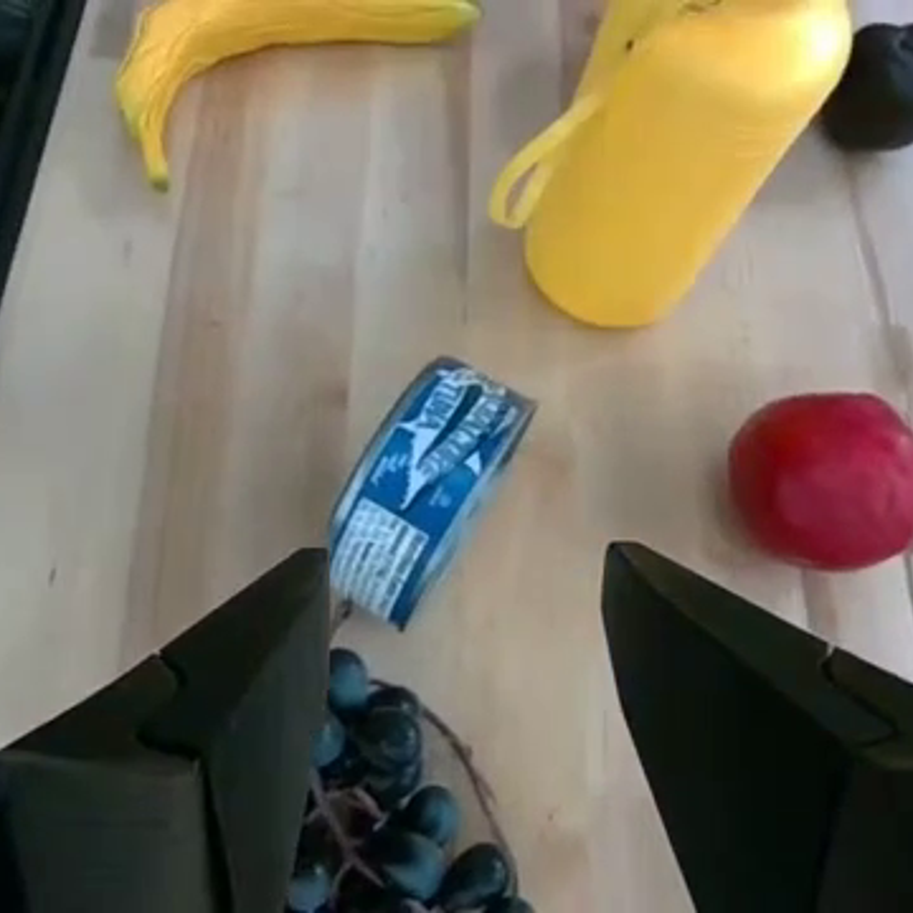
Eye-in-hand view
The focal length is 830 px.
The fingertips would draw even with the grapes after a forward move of 97 millimeters.
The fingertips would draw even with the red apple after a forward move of 154 millimeters.
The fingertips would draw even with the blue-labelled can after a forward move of 113 millimeters.
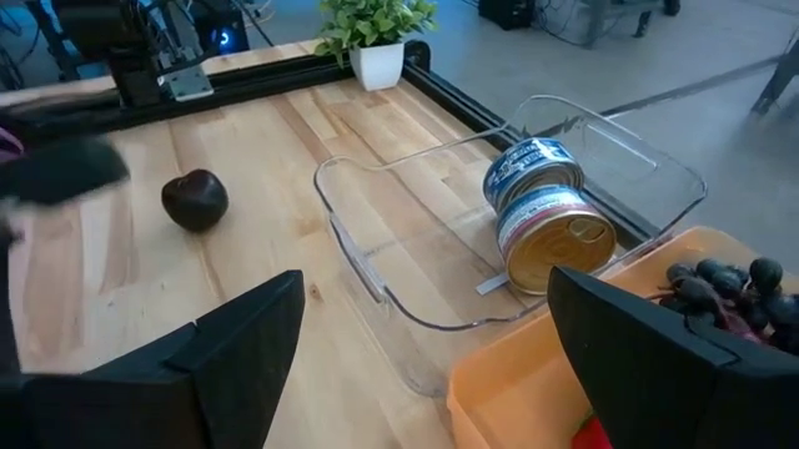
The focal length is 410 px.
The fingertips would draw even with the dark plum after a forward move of 251 millimeters.
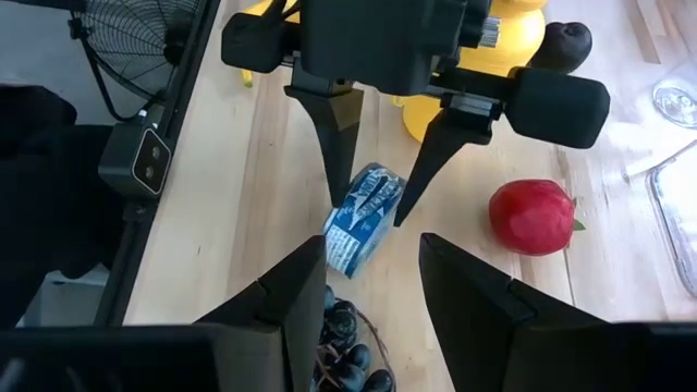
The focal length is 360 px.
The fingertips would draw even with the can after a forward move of 114 millimeters.
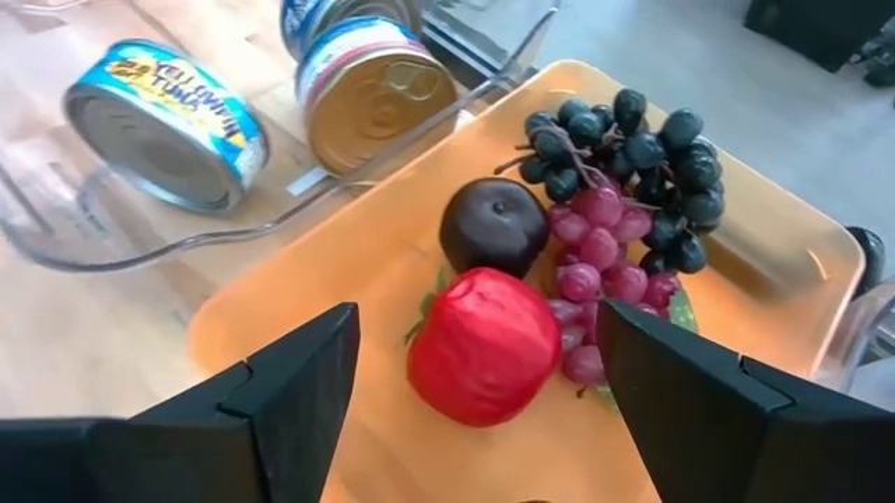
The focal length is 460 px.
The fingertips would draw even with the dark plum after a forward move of 111 millimeters.
